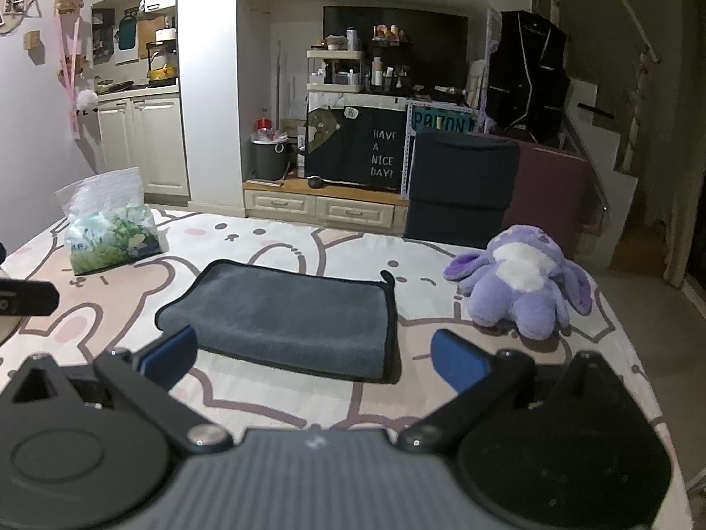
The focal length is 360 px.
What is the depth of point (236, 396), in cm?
36.8
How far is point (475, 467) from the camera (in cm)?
4.5
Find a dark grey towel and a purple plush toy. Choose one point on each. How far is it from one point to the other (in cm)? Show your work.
Dark grey towel: at (295, 321), depth ~ 46.5 cm
Purple plush toy: at (514, 280), depth ~ 44.8 cm
Difference in the image plane ~ 30.7 cm
Depth difference = 46.5 - 44.8 = 1.7 cm
Total distance = sqrt(difference in the image plane**2 + depth difference**2) = sqrt(30.7**2 + 1.7**2) = 30.7 cm
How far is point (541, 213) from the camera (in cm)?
168.0
